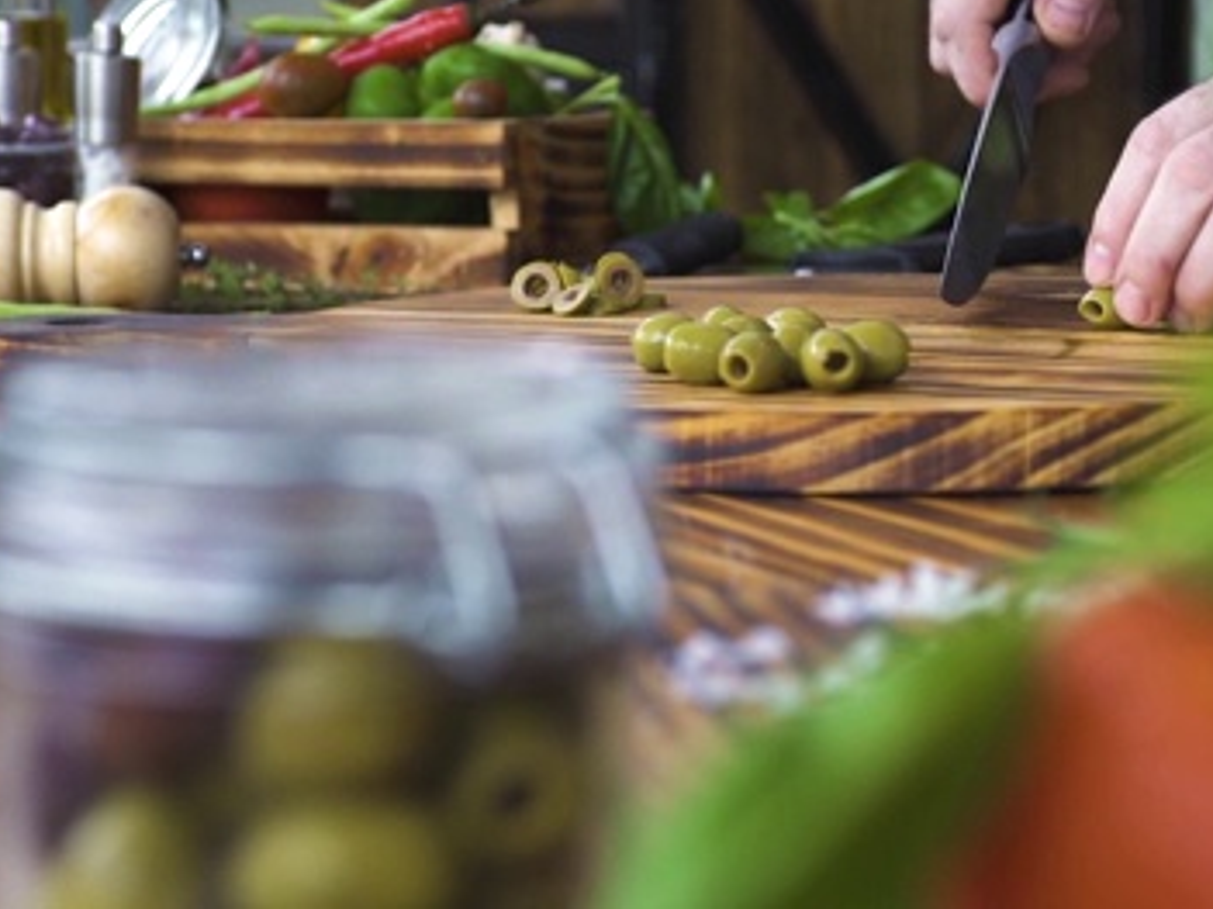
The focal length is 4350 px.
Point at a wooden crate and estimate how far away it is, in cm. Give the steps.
Pixel: (395, 157)
Edge pixels: (139, 177), (609, 202)
Apparent size = sqrt((609 - 139)^2 + (202 - 177)^2) = 471 px
Real size ≈ 20.7 cm
Depth = focal length * real size / apparent size = 4350 * 20.7 / 471 = 191.2 cm
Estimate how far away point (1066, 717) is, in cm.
83.6
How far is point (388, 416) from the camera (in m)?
0.88
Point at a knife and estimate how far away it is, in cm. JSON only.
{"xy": [997, 146], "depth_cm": 158.5}
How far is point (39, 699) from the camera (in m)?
0.90
